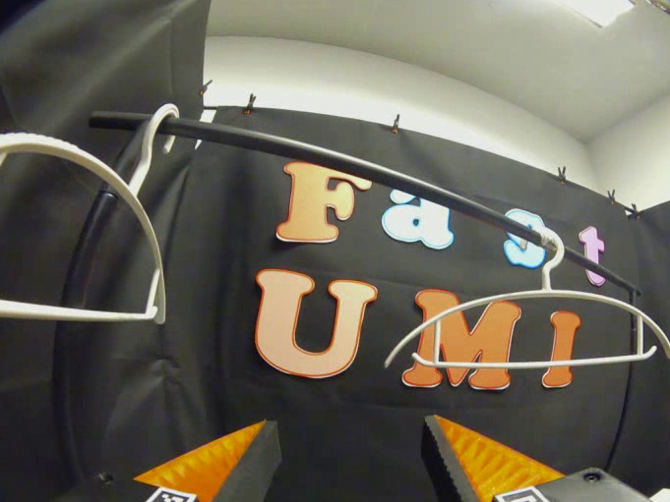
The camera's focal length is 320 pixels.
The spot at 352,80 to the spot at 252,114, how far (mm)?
roughly 681 mm

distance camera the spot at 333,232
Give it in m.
roughly 0.894 m

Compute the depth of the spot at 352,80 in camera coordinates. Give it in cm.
roughly 140.2 cm

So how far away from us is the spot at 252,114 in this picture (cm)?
roughly 103.9 cm

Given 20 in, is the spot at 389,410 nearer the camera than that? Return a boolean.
false

